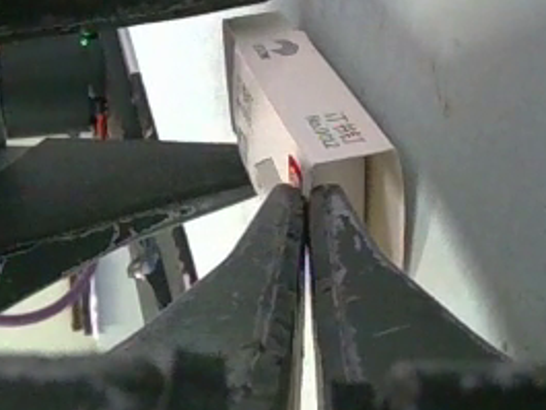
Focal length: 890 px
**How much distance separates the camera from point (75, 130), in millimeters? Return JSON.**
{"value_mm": 526}

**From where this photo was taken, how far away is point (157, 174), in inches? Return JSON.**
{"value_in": 8.1}

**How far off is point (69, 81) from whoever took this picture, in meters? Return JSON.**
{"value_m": 0.515}

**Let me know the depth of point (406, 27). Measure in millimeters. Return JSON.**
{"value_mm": 143}

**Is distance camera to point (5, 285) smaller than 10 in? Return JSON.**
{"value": true}

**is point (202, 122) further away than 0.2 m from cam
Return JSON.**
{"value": true}

